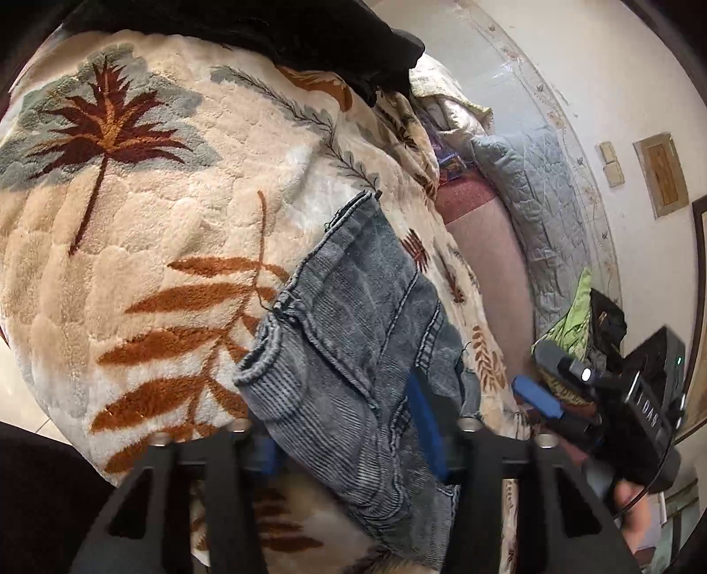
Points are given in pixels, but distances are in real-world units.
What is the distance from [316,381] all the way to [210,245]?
7.5cm

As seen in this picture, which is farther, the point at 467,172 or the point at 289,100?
the point at 467,172

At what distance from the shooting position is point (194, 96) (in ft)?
0.387

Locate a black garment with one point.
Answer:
[309, 39]

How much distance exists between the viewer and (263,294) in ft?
0.403

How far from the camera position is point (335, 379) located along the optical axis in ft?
0.334

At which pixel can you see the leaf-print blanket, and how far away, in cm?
(146, 212), 8.6 cm

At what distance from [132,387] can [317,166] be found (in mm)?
199

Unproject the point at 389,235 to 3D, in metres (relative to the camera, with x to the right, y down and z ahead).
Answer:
(0.025, -0.036, 0.187)

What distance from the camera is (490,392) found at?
0.423 metres

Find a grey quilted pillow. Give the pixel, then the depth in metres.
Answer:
(531, 189), 0.564 metres

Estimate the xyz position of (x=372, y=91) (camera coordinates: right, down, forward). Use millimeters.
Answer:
(37, -378, 424)

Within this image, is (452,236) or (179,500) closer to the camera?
(179,500)

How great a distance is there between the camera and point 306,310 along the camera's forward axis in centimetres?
10.8

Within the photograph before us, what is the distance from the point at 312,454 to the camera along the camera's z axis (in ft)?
0.256

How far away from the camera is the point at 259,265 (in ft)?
0.416

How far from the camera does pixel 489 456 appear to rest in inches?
2.29

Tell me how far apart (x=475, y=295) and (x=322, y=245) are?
1.865 ft

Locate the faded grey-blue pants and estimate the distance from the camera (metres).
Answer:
(353, 353), 0.120 metres

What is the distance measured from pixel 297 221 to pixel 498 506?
166 mm
